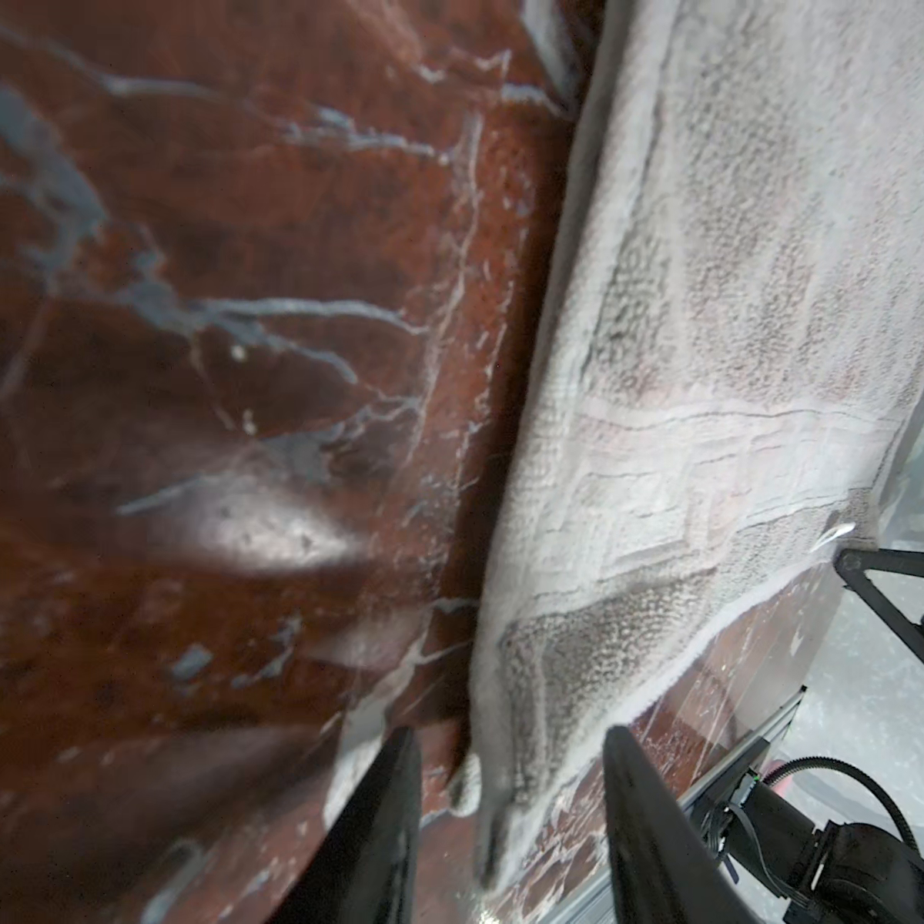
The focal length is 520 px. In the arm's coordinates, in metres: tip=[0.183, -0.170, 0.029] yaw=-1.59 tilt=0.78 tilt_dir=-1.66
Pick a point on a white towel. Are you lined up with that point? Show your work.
White towel: at (805, 148)
Going straight down, the gripper lands at: (434, 684)
Error right in the image ≈ 0.093 m
Error up in the image ≈ 0.090 m
Image right, in the arm's axes = (cos(yaw), sin(yaw)) = (cos(-1.59), sin(-1.59)) = (-0.019, -1.000)
Image up, in the arm's axes = (-sin(yaw), cos(yaw)) = (1.000, -0.019)
Move = error right × image right + error up × image up = 0.093 × (-0.019, -1.000) + 0.090 × (1.000, -0.019) = (0.088, -0.095) m
New position = tip + move = (0.183, -0.170) + (0.088, -0.095) = (0.271, -0.265) m
Length of the move = √(0.088² + (-0.095)²) = 0.129 m
Lined up (within 0.02 m)? 0.129 ≥ 0.02, so no
